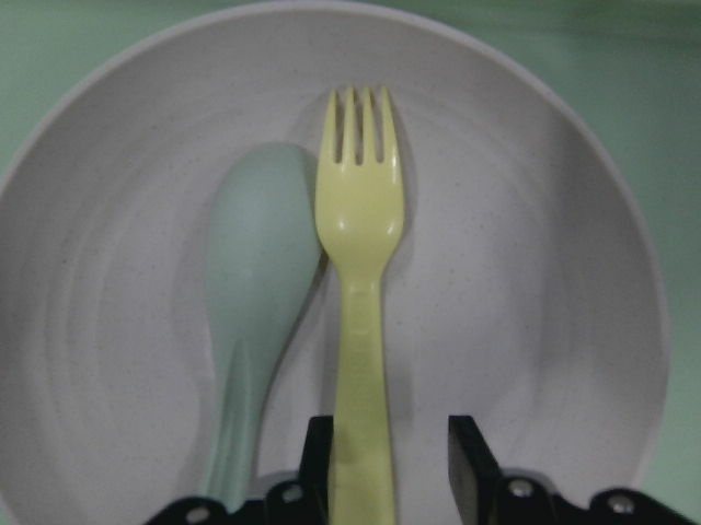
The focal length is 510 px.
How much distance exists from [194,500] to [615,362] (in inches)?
4.74

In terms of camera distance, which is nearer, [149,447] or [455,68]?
[455,68]

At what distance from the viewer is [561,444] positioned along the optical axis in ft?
0.520

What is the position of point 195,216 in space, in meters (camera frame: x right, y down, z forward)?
(-0.048, -0.015, 0.157)

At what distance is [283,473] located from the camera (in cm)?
16.5

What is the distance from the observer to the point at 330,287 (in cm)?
16.0

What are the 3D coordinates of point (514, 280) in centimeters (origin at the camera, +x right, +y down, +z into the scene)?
(5.1, 0.5, 15.9)

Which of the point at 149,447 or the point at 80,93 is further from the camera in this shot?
the point at 149,447

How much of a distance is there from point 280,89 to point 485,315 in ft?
0.305

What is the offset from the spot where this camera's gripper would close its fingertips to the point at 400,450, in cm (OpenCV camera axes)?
(0.3, 0.3, 0.5)

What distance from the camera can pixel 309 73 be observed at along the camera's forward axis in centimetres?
14.5

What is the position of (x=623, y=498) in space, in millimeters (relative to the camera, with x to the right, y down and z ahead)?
(56, 48, 104)

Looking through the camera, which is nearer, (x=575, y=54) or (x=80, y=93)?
(x=80, y=93)

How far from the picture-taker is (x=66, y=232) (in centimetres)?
14.8

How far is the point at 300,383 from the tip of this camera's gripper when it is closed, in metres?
0.035

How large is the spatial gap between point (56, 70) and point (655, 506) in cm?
19.4

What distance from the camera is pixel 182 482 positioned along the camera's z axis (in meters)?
0.165

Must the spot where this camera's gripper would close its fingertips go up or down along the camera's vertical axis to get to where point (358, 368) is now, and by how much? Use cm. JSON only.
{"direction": "up", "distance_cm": 2.7}

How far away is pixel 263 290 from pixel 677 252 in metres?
0.130

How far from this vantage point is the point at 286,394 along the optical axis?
0.163 meters

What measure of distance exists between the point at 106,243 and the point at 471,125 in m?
0.115

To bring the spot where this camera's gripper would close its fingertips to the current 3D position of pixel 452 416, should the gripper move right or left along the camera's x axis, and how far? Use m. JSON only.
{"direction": "right", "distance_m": 0.019}

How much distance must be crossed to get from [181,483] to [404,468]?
7.3 centimetres

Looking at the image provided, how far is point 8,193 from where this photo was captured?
0.131 meters

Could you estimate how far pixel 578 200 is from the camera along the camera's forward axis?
0.470 ft
